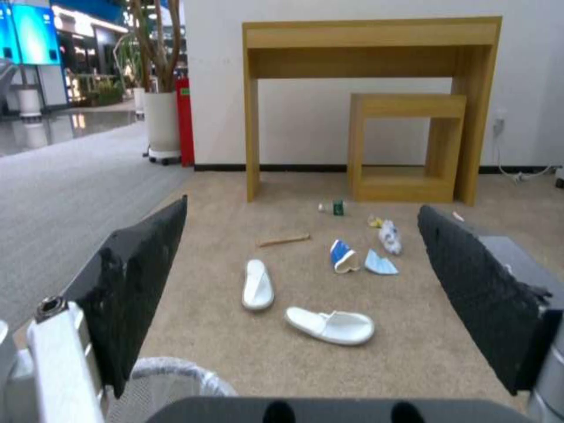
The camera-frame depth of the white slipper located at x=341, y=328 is 79.5 cm.
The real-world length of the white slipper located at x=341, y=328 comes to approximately 23.5 cm.
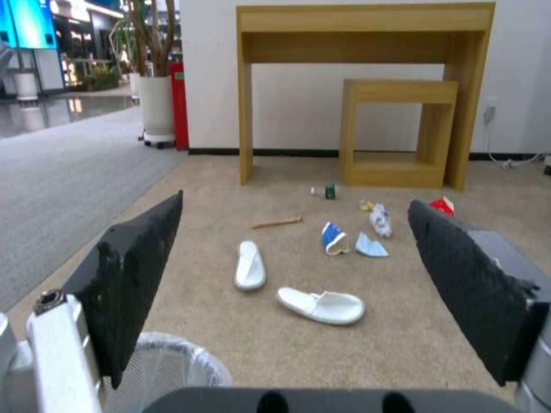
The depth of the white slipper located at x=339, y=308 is 78.5 cm.
